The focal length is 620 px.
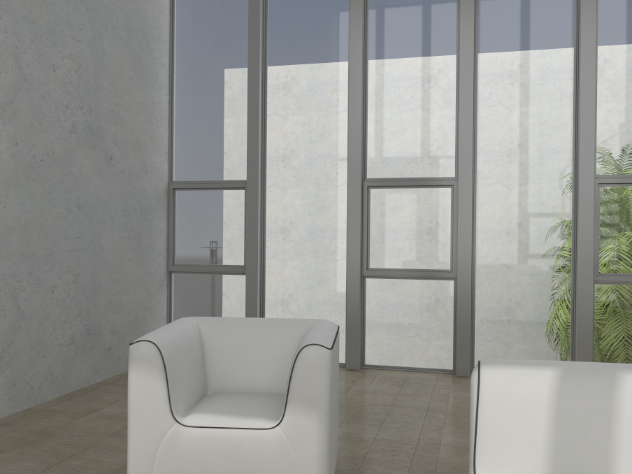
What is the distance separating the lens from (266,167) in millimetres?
5556

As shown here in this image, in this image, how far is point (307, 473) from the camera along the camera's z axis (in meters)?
2.40

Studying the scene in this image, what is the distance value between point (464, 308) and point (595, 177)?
1.45m

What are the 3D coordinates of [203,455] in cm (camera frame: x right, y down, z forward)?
(-44, 86, 243)

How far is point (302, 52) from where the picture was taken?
5478mm

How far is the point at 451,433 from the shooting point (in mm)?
3527

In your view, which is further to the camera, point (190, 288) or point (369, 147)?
point (190, 288)

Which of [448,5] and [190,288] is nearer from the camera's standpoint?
[448,5]

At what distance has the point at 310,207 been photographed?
5455mm

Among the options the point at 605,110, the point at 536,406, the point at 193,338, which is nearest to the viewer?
the point at 536,406

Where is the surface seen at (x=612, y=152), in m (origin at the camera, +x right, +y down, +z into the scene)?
(2.32, -0.66, 4.83)

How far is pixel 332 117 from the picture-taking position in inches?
213

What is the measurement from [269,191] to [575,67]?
2.72 meters

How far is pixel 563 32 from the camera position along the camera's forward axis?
16.2 ft

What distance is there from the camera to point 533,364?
2015 millimetres

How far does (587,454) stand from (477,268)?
331cm

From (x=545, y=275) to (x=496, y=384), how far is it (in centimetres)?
325

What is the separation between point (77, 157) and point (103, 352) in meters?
1.49

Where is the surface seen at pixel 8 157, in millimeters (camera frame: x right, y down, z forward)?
(-1879, -485, 3816)

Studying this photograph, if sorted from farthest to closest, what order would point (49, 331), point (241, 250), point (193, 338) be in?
point (241, 250)
point (49, 331)
point (193, 338)

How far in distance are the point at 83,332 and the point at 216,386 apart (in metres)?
2.02

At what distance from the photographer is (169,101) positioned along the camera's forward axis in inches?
227

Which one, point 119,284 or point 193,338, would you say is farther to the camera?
point 119,284
